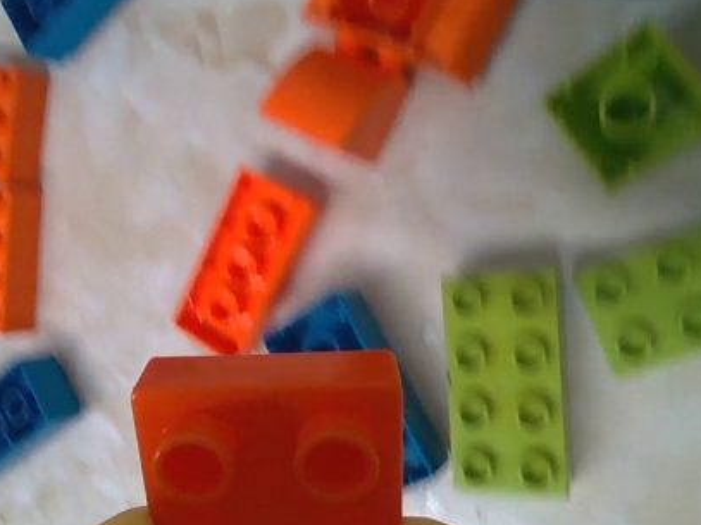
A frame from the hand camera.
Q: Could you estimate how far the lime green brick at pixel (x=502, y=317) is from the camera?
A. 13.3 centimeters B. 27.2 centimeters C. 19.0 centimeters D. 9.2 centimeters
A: C
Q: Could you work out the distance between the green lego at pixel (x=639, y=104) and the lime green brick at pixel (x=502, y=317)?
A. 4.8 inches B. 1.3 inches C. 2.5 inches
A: C
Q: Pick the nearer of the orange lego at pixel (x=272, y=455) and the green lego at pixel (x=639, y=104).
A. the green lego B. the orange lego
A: B
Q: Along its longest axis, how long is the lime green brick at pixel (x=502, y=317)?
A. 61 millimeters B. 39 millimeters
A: A
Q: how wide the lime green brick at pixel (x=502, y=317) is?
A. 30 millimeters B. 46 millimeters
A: A
